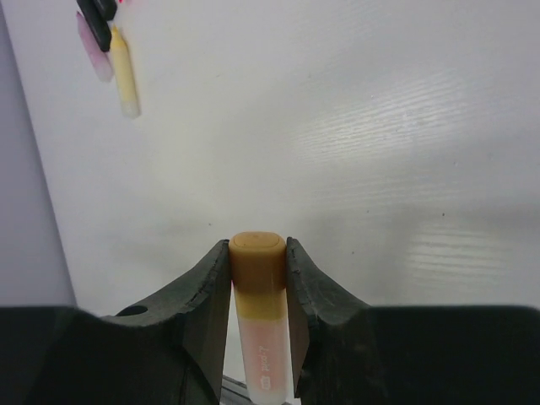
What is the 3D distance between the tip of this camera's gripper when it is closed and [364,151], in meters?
0.110

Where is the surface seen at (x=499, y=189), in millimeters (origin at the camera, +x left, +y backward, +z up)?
(-120, -174, 8)

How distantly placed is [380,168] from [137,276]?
0.388 metres

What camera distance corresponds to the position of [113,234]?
0.501m

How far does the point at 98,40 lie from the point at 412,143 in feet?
1.269

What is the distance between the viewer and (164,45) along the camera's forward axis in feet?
1.096

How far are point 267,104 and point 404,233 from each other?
0.141m

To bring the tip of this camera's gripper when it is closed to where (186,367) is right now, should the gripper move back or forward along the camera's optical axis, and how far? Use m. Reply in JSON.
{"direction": "back", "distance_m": 0.083}

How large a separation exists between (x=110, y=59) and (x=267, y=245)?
39.1cm

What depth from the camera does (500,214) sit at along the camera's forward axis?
0.175 metres

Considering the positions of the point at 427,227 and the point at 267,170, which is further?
the point at 267,170

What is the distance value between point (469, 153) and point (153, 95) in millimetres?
312

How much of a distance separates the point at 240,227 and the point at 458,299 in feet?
0.607

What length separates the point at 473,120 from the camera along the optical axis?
175 millimetres

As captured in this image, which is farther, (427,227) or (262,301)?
(427,227)

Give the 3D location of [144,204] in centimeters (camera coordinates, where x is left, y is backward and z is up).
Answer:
(16.0, -42.0, 0.0)

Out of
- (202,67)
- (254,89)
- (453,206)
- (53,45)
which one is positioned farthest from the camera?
(53,45)

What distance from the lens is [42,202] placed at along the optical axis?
2.219 feet

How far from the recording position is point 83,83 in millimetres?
468

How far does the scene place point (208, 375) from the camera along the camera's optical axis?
0.282 feet

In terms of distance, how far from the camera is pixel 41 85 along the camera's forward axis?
1.887 ft

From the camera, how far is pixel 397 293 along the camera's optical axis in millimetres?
222

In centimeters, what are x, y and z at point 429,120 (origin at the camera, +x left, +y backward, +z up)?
(-9.0, -19.0, 4.8)

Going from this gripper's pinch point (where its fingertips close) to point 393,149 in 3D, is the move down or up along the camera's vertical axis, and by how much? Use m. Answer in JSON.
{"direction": "up", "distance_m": 0.053}

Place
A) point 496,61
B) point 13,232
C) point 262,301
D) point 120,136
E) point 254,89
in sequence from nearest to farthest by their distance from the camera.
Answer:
point 262,301
point 496,61
point 254,89
point 120,136
point 13,232

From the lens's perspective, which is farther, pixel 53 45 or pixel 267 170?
pixel 53 45

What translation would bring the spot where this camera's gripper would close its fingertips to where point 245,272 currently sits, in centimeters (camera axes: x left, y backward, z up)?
(0.5, 1.4, -0.8)
